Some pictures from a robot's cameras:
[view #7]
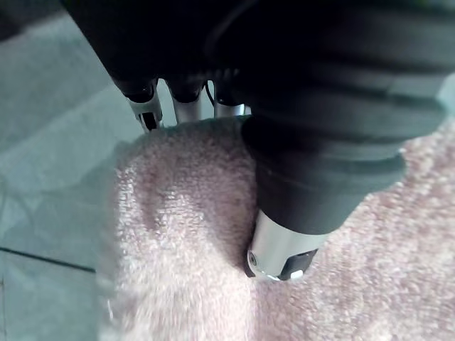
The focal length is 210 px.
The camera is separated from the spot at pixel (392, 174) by 6 cm.
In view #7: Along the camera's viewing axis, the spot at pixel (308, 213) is 7 cm out.
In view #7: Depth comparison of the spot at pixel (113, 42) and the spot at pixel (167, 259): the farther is the spot at pixel (167, 259).
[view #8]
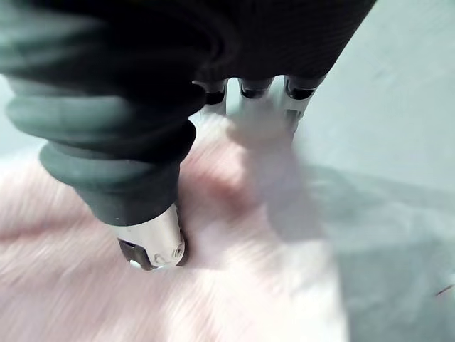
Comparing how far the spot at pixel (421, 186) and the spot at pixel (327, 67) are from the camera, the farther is the spot at pixel (421, 186).
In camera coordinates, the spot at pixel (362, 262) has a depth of 19 cm.
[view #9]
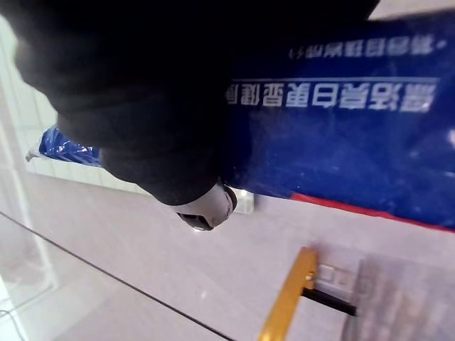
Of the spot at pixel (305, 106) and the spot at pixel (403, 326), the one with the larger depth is the spot at pixel (403, 326).
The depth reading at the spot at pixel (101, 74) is 4 cm.
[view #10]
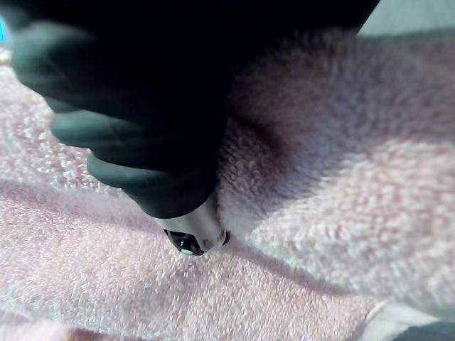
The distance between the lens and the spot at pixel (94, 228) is 12 cm.
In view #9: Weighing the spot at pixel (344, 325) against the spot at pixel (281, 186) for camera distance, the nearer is the spot at pixel (281, 186).
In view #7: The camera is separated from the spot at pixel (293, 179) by 6 cm.
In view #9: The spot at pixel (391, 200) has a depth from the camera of 6 cm.
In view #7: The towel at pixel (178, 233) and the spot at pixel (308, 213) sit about 5 cm from each other.
